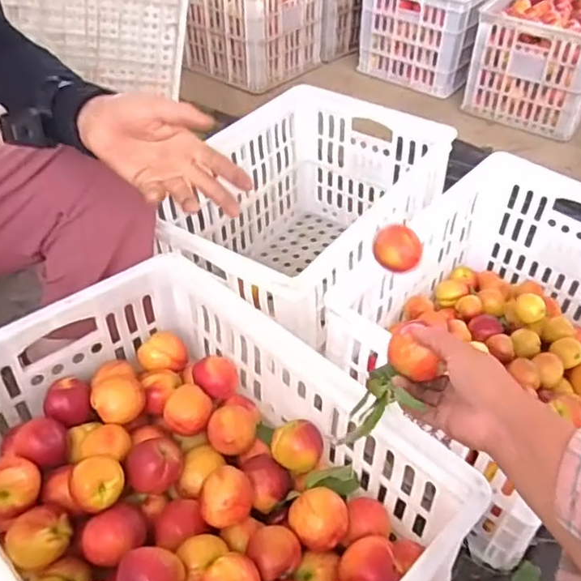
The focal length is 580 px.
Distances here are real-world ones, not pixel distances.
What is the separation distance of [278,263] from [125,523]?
0.654 m

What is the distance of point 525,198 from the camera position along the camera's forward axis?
3.178ft

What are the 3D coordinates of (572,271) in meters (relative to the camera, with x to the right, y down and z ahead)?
(0.493, -0.034, 0.978)

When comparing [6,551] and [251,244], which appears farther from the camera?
[251,244]

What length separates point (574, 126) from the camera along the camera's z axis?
153.2 centimetres

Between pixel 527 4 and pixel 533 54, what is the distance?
0.235 meters

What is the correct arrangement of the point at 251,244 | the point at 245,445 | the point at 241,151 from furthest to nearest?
the point at 251,244
the point at 241,151
the point at 245,445

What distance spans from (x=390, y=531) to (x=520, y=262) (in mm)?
594

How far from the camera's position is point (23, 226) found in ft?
2.545

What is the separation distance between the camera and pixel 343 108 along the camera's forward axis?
1092mm

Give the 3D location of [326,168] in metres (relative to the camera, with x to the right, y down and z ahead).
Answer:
(0.077, -0.256, 1.203)

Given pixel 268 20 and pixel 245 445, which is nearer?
pixel 245 445

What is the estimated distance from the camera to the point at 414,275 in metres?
0.905

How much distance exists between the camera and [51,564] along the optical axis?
2.000 ft

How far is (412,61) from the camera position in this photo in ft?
5.538

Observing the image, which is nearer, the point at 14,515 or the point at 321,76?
the point at 14,515

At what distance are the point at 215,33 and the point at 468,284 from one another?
110.5 cm

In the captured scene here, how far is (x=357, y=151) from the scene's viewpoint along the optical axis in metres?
1.127

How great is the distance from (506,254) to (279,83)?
3.233 ft

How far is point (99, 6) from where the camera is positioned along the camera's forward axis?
1.036m

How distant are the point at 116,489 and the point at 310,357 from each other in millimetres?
241

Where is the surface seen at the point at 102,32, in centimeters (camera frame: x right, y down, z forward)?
(-33.8, -46.7, 107.0)

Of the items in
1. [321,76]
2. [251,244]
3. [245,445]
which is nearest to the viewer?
[245,445]
